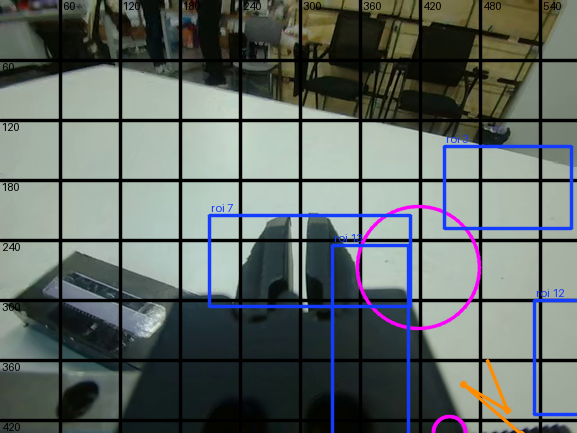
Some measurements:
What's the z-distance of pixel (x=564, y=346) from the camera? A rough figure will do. About 20 cm.
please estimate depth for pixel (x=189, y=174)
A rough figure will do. About 34 cm.
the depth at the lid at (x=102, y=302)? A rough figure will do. About 17 cm.
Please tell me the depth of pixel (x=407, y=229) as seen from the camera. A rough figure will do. About 29 cm.
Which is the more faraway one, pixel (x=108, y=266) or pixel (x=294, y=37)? Pixel (x=294, y=37).
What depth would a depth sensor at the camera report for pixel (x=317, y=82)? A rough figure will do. About 196 cm.
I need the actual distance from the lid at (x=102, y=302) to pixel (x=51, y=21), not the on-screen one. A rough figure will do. About 272 cm.
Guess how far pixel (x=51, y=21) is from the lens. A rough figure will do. About 177 cm.
